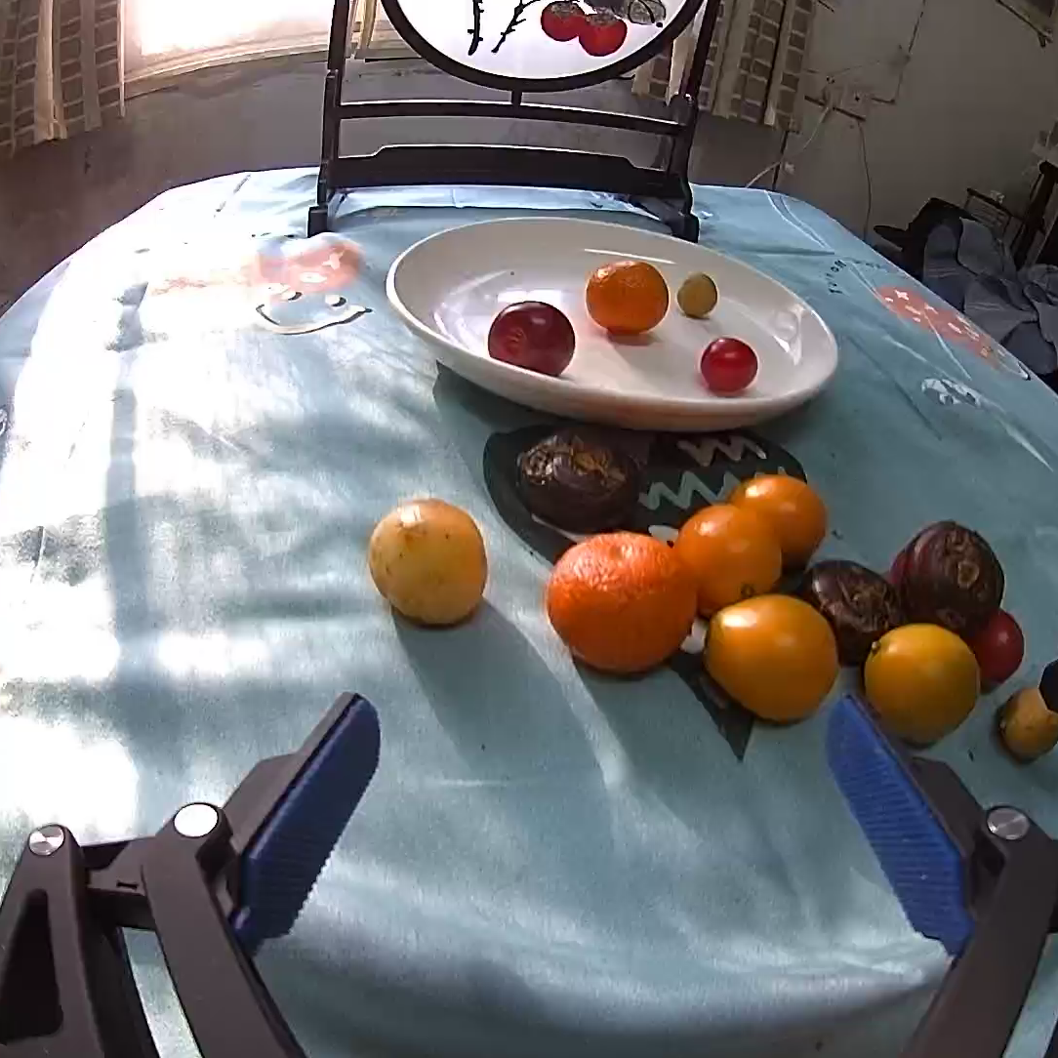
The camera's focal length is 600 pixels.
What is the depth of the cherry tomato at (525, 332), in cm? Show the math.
Real size ≈ 3.9 cm
Endpoints: (492, 322), (574, 347)
Size in the image = √((574 − 492)² + (347 − 322)²) = 86 px
Distance = focal length × real size ÷ size in the image = 600 × 3.9 ÷ 86 = 27.2 cm
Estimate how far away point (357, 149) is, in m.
0.906
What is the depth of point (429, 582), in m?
0.169
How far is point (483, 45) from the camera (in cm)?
41.0
